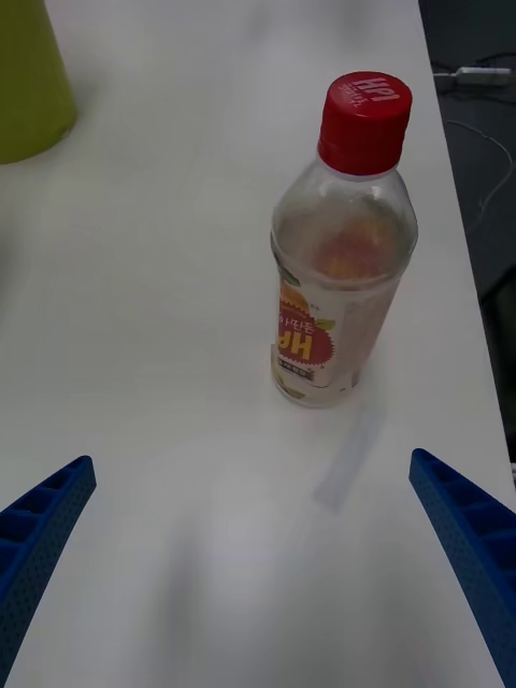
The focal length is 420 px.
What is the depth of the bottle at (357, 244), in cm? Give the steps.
Real size ~ 6.5 cm
Endpoints: (274, 210), (406, 264)
Size in pixels = sqrt((406 - 274)**2 + (264 - 210)**2) = 143 px
Distance from the camera = focal length * real size / size in pixels = 420 * 6.5 / 143 = 19.1 cm
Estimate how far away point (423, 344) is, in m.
0.337
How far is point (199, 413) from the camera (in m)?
0.313
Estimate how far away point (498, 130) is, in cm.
183.5
